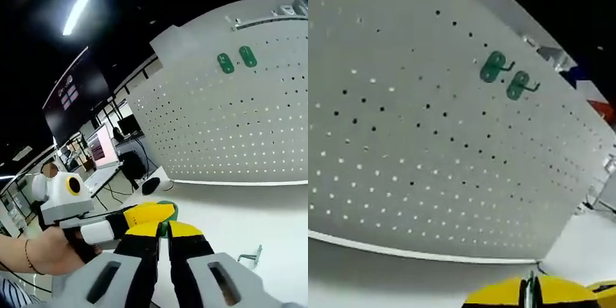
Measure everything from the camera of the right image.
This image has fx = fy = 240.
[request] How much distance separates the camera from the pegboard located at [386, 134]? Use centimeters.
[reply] Around 29.1 centimeters
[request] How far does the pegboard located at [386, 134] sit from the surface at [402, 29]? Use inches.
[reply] Around 4.9 inches
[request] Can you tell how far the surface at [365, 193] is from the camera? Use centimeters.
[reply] Around 30.7 centimeters
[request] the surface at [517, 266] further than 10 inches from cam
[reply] Yes
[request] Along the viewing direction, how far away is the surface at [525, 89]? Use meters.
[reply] Around 0.334 meters
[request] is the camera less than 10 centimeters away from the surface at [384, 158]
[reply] No
